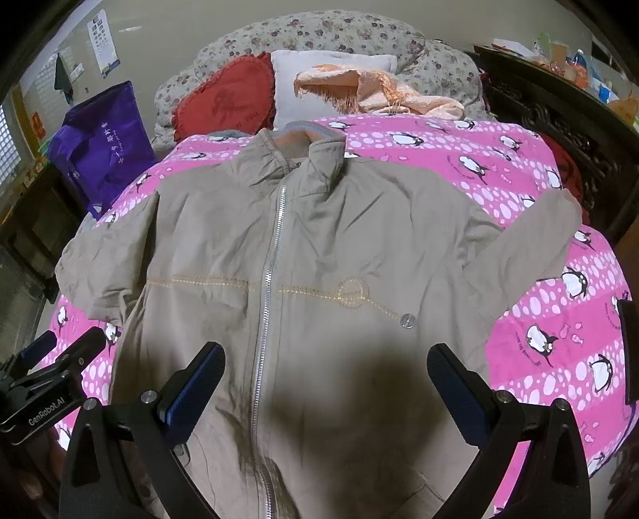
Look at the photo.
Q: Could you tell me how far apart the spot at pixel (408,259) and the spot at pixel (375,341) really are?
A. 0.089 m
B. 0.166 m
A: A
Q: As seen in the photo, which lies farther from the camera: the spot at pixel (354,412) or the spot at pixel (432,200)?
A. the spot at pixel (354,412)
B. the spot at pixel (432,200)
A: B
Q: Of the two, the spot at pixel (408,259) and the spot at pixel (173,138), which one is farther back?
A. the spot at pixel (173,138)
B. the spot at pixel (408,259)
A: A
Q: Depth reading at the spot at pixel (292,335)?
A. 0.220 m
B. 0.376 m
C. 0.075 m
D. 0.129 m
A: A
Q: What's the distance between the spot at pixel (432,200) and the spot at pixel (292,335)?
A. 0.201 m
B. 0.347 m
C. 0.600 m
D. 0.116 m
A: A
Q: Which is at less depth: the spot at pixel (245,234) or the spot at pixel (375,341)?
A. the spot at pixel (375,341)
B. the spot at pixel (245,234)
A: A
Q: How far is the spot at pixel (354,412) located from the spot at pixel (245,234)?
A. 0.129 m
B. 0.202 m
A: B
